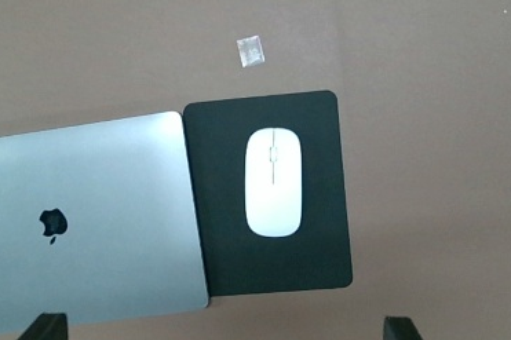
Input: Please report the distance between the lens and the mouse at (273, 163). [centimetres] Round it. Reply in plain English.
Output: Around 55 centimetres.
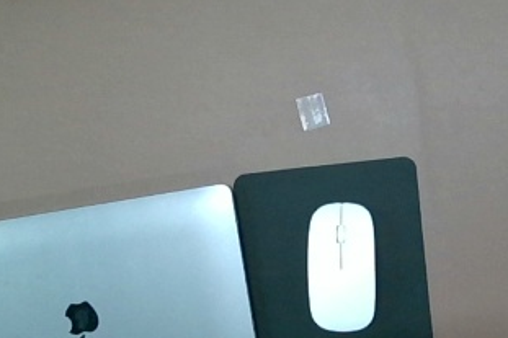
Input: Please report the distance between the lens and the small pale scrap at (314, 111). [centimetres] Round it. Reply in plain English.
Output: Around 56 centimetres.
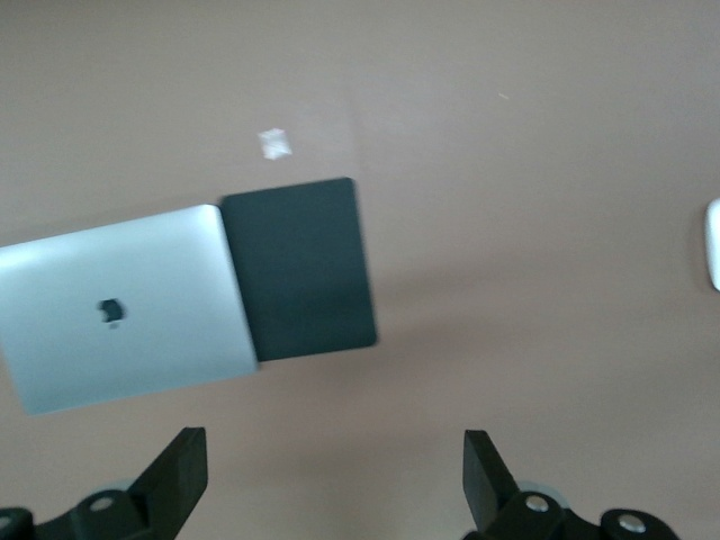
Input: Please report the distance between the lens and the small pale scrap at (276, 146). [centimetres] Round it. Reply in plain English.
Output: Around 49 centimetres.
